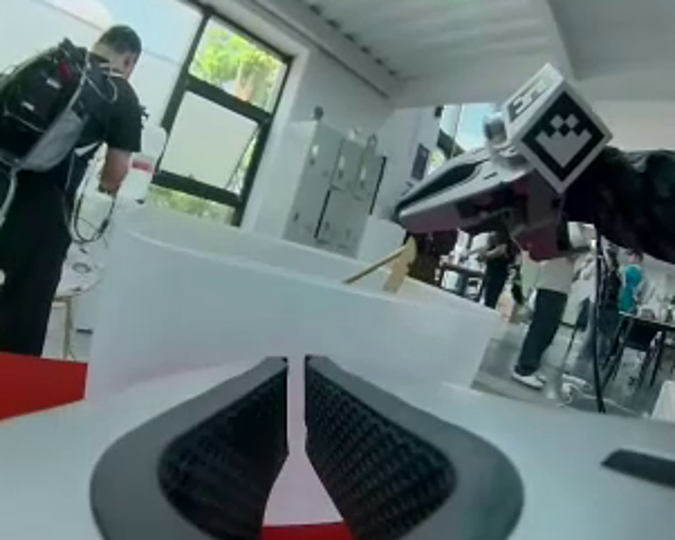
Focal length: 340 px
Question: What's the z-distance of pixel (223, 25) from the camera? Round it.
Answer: 92 in

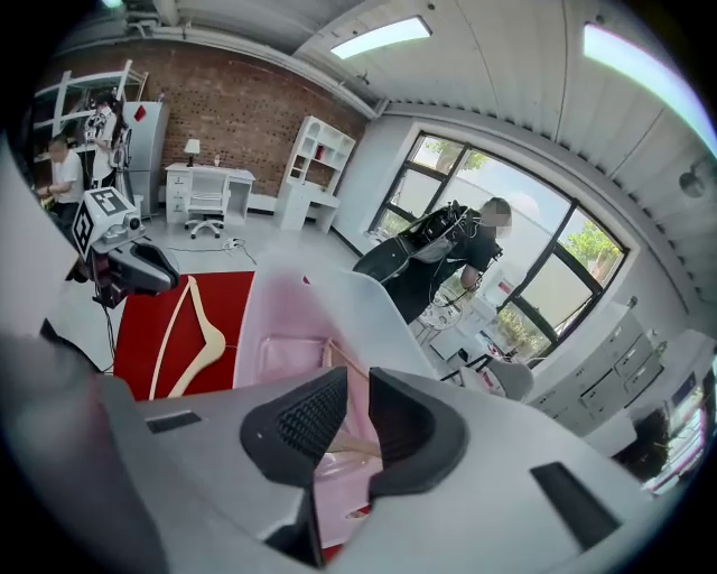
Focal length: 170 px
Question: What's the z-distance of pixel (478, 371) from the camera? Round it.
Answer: 52 in

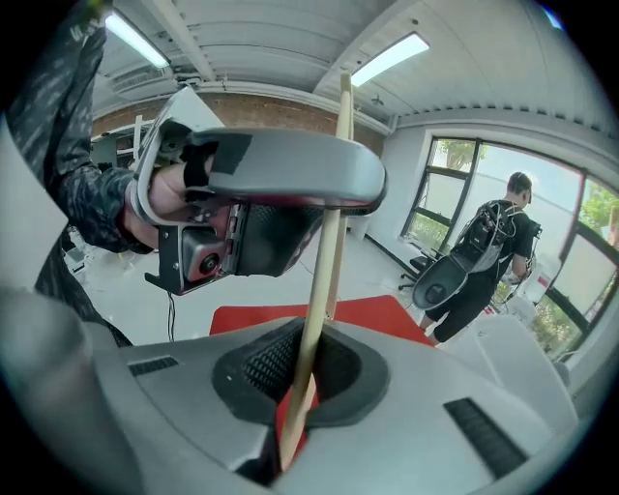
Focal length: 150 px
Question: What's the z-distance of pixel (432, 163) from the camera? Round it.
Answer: 84 in

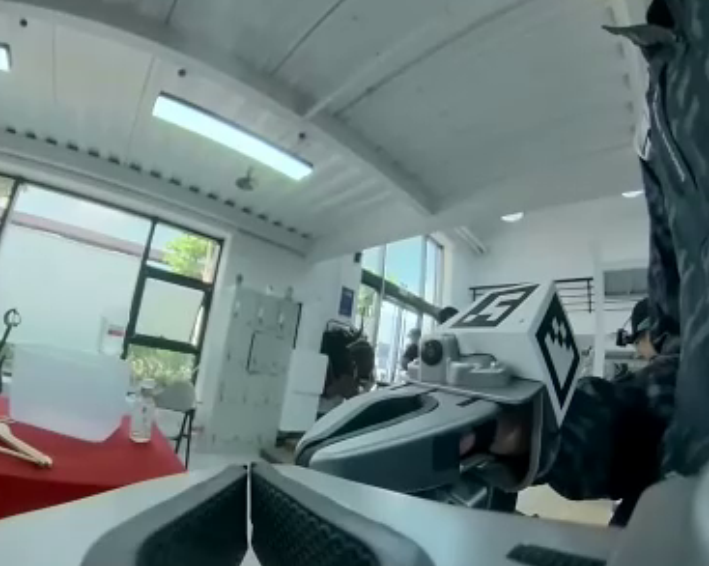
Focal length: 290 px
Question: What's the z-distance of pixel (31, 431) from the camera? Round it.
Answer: 16 in

